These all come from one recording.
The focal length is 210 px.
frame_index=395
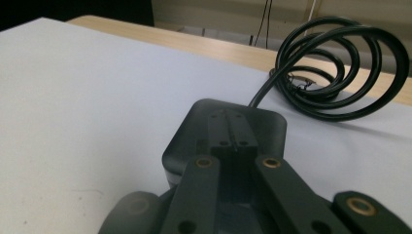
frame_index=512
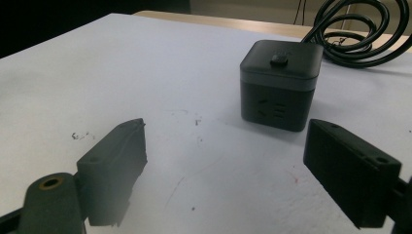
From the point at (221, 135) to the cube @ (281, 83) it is 69 mm.
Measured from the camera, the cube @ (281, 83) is 160 mm away.
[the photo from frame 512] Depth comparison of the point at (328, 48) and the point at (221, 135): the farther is the point at (328, 48).
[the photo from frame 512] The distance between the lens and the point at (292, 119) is 177 mm.
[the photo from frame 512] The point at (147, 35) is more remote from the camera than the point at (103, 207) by 341 mm.
